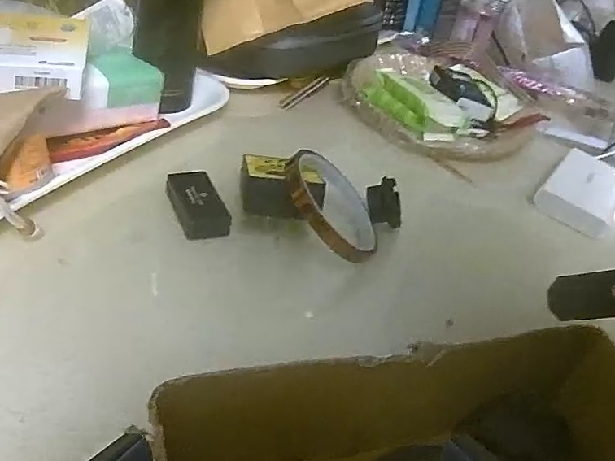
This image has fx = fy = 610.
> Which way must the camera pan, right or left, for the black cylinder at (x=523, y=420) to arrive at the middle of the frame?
Right
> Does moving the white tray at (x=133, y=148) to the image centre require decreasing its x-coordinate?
No
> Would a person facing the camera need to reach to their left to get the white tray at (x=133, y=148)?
No
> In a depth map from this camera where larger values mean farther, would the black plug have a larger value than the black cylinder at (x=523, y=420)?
Yes
